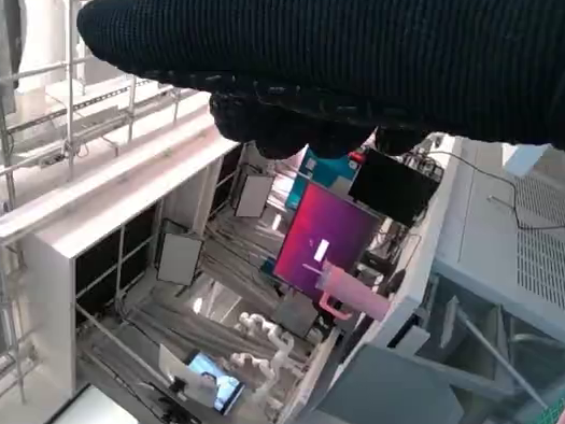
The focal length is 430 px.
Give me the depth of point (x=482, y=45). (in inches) Point (x=482, y=45) sits about 2.3 inches away.
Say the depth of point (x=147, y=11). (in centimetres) About 7.7 centimetres.
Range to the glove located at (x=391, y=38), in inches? The camera is 2.5 inches from the glove located at (x=391, y=38).
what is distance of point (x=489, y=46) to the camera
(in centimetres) Its depth is about 5.8 centimetres.
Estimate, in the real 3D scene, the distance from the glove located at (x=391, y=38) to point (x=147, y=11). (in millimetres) Looks like 44 millimetres.
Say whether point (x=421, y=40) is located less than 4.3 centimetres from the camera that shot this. No
